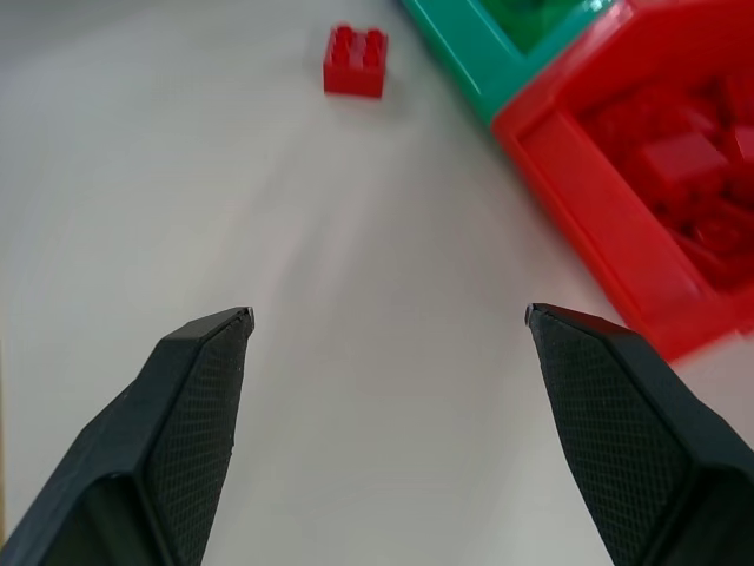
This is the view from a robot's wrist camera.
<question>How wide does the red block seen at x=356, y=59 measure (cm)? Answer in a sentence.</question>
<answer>The width across the red block seen at x=356, y=59 works out to 3.2 cm.</answer>
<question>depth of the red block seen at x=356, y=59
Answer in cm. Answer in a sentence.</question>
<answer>The distance from the camera to the red block seen at x=356, y=59 is 24.2 cm.</answer>
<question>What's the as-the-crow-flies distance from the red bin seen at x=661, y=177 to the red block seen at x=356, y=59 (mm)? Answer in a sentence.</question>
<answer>distance from the red bin seen at x=661, y=177 to the red block seen at x=356, y=59 is roughly 156 mm</answer>
